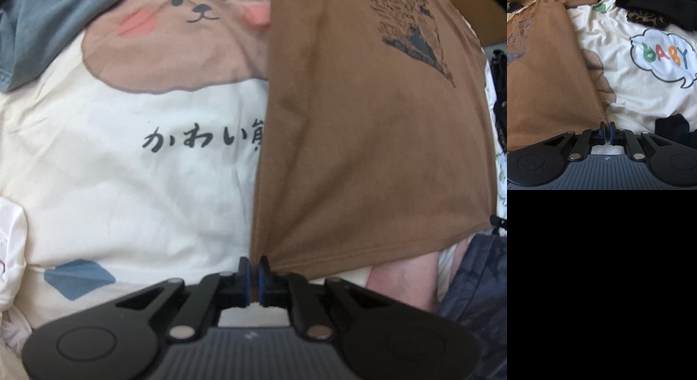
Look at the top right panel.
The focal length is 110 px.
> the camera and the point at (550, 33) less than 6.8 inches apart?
No.
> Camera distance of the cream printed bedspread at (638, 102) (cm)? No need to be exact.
Approximately 17 centimetres.
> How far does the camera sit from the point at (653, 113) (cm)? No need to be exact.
Approximately 16 centimetres.
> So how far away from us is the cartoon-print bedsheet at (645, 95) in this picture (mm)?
Approximately 173 millimetres.
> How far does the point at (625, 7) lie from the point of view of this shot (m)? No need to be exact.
Approximately 0.20 metres.
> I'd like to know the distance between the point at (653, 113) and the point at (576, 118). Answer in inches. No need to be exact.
Approximately 5 inches.
